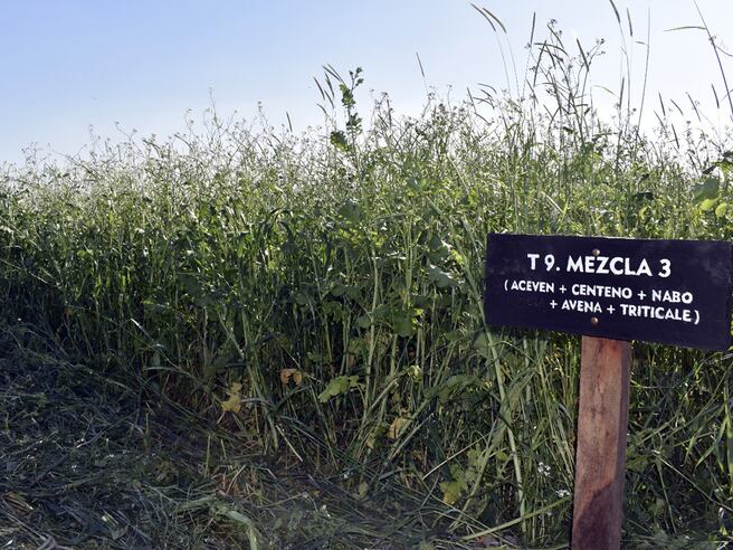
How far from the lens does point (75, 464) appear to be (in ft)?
11.0

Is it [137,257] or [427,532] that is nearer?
[427,532]

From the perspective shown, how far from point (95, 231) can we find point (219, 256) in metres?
1.27

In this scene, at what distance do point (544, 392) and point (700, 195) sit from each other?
2.66ft

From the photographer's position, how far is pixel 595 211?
2.99m

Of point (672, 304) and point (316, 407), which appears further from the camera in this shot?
point (316, 407)

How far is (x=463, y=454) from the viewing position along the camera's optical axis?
3.29m

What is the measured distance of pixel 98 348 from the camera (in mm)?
4478

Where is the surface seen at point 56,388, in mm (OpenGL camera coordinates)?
(-1438, -526, -4063)

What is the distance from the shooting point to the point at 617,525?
264 centimetres

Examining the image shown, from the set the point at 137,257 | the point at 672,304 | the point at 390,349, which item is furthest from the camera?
the point at 137,257

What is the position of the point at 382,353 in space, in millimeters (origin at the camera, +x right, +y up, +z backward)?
(62, -300, -3348)

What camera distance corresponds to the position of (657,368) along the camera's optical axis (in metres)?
3.14

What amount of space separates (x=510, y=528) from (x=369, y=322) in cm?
89

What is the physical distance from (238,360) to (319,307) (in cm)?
43

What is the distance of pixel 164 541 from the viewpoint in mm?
2921

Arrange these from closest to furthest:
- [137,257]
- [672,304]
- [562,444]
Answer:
[672,304], [562,444], [137,257]

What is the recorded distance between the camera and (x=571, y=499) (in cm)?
293

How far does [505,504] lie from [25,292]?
325 centimetres

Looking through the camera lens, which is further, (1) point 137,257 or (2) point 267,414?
(1) point 137,257

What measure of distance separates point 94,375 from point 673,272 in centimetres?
280

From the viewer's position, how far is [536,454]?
9.86ft

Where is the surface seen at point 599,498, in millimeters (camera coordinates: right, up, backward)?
(695, -665, -2625)
